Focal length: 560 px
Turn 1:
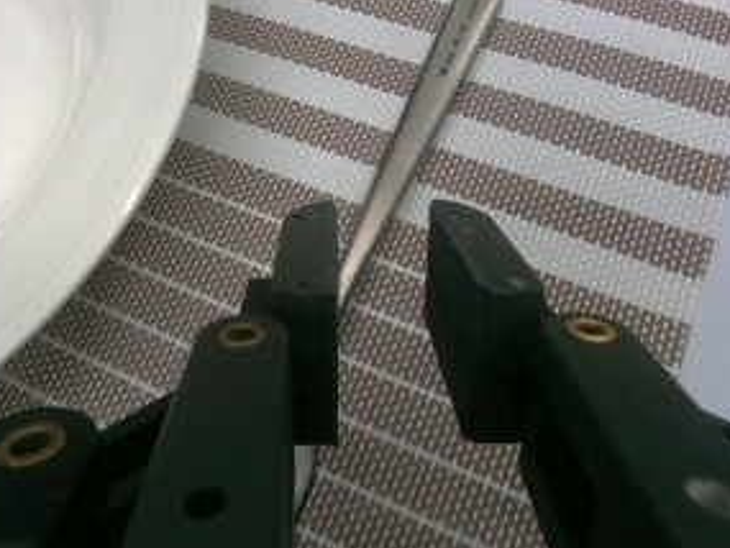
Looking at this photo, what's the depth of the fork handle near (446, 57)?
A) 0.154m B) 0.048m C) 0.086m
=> A) 0.154m
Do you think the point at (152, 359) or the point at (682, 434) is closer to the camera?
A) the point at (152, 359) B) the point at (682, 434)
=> B) the point at (682, 434)
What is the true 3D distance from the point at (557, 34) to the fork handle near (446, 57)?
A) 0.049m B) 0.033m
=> B) 0.033m
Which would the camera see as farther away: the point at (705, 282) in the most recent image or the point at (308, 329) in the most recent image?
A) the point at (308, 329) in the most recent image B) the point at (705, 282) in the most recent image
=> B) the point at (705, 282) in the most recent image
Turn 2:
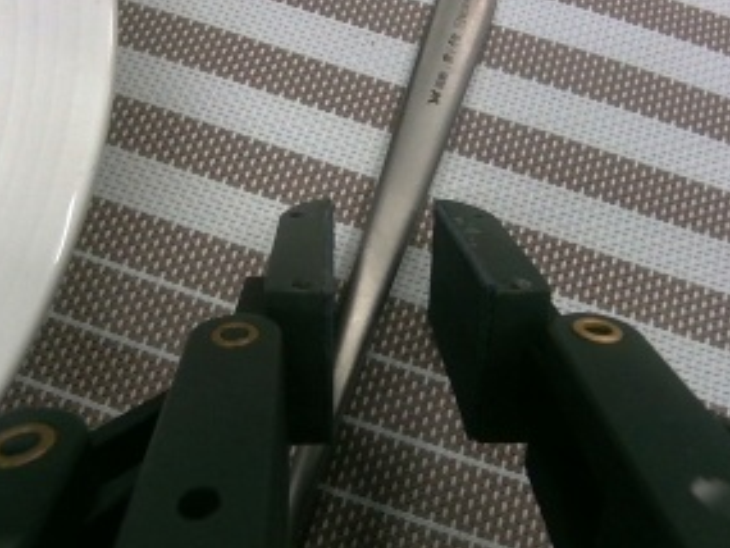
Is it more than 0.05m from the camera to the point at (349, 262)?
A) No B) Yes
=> B) Yes
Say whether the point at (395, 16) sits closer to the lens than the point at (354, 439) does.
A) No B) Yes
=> A) No
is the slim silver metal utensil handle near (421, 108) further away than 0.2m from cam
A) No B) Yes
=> A) No
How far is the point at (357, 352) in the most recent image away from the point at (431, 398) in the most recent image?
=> 0.017m.
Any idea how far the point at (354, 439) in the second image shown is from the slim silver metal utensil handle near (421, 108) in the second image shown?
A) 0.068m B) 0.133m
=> A) 0.068m
